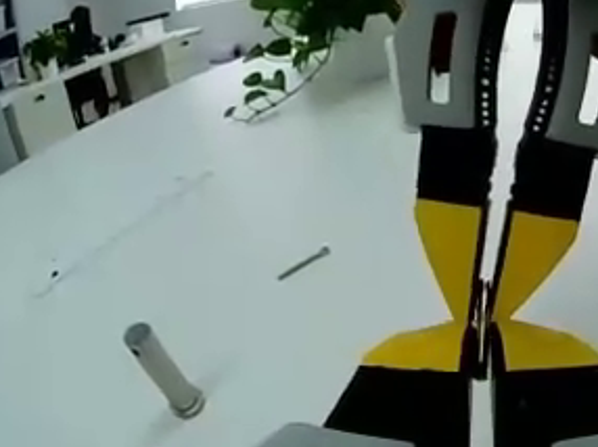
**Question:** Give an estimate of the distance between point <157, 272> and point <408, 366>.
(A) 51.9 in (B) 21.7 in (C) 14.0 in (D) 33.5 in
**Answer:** (C)

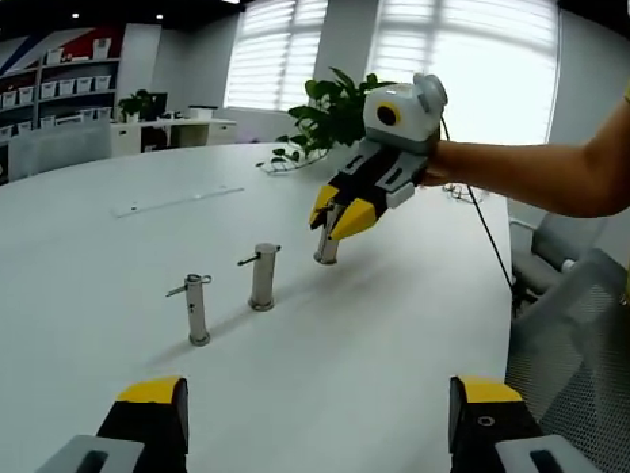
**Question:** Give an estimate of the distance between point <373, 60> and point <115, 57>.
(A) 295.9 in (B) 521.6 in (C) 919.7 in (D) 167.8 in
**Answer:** (D)

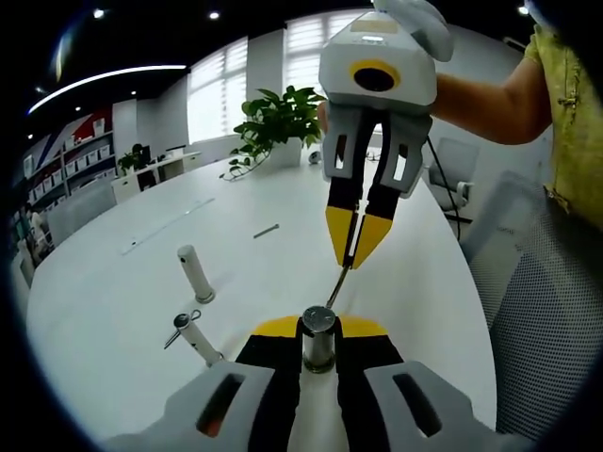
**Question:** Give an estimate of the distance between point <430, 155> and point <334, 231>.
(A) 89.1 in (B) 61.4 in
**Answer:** (A)

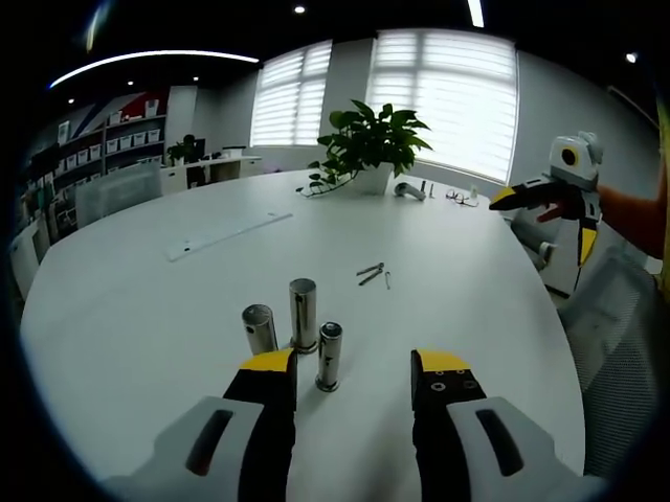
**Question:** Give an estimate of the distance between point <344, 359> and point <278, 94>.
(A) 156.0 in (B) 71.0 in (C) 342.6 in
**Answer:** (A)

